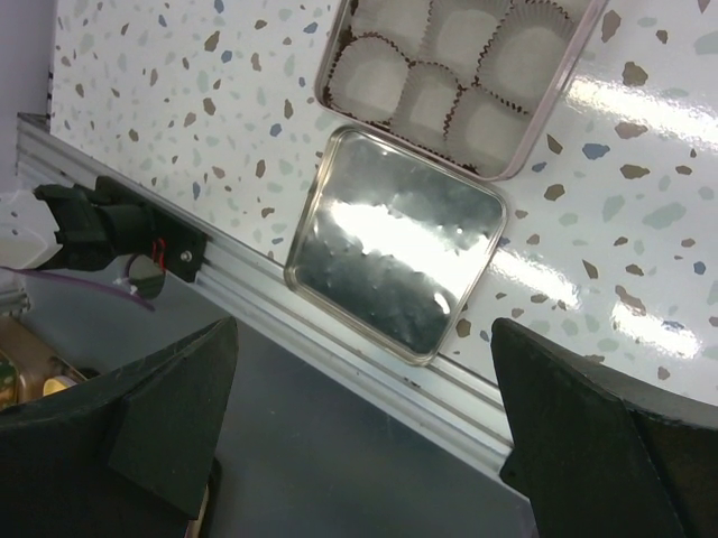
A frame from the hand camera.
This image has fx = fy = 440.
the spot at pixel 131,276 vs the spot at pixel 385,457, which is further away
=> spot at pixel 131,276
What's the range from the camera to the spot at pixel 327,499? Measure in m.
=> 0.529
Where along the depth axis is the spot at pixel 448,318, counting from the camera? Measure in m.
=> 0.417
Tell me how far into the scene the spot at pixel 173,160 sits, measured from the camera. Measure in m.
=> 0.537
What's the camera depth reading for the spot at pixel 65,520? Measure in m.
=> 0.068
Could you work out the distance between the spot at pixel 327,499 and the spot at pixel 173,160? Measure in m.
=> 0.452
Estimate the distance between the camera and the spot at pixel 205,272. Measure in m.
=> 0.545
The spot at pixel 205,272 from the spot at pixel 131,276, distance? Measure in m.
=> 0.140
